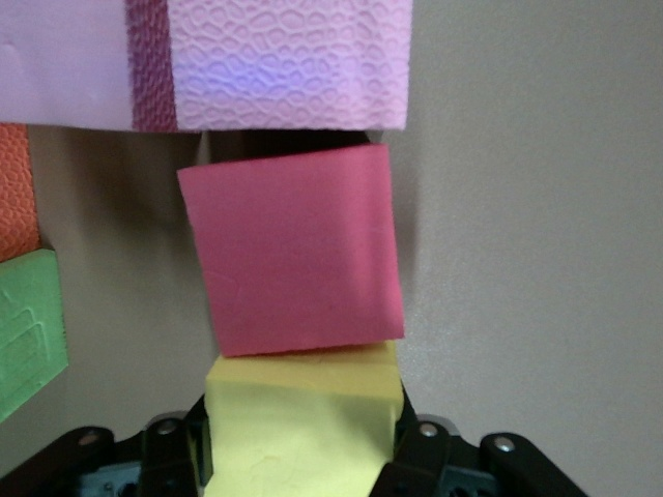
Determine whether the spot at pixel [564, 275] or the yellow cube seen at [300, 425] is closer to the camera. yellow cube seen at [300, 425]
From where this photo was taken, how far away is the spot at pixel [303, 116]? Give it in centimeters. 10.2
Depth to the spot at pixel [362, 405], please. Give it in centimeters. 11.7
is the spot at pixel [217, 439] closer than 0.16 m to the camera Yes.
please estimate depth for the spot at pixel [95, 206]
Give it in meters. 0.175
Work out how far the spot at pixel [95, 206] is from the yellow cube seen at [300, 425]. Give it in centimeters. 13.1
